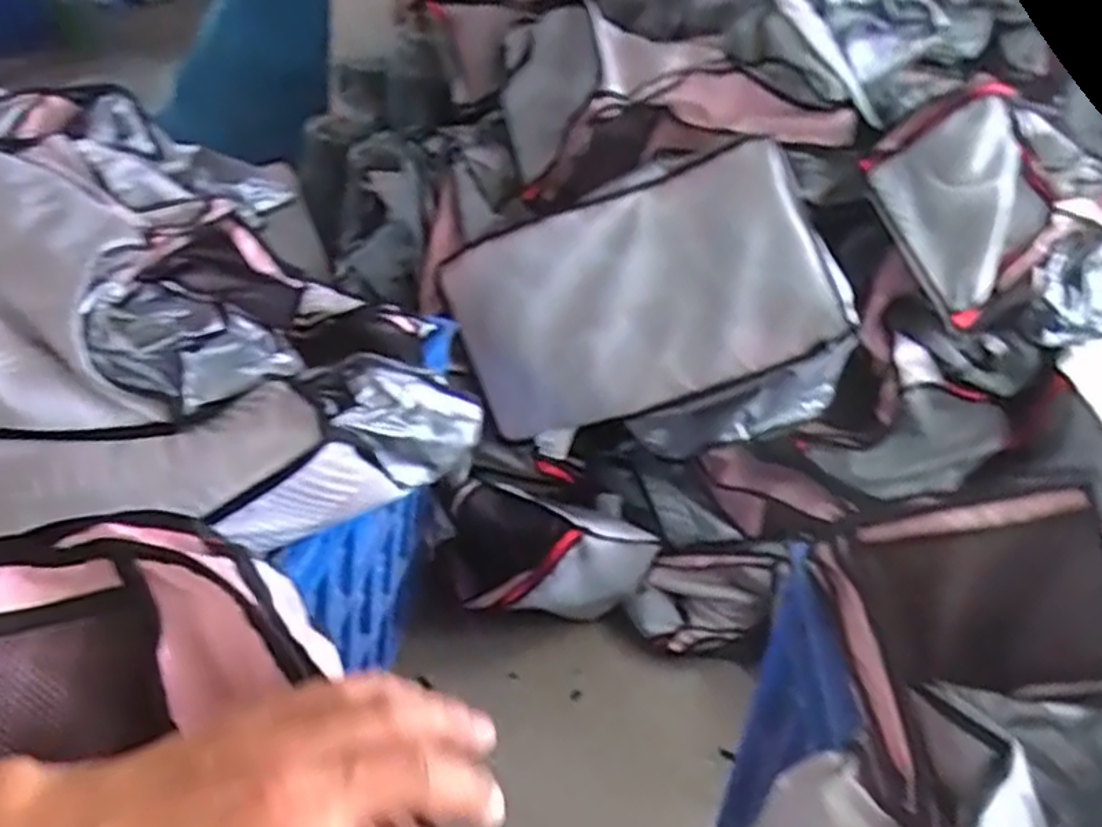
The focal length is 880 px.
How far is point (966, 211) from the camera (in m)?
1.38
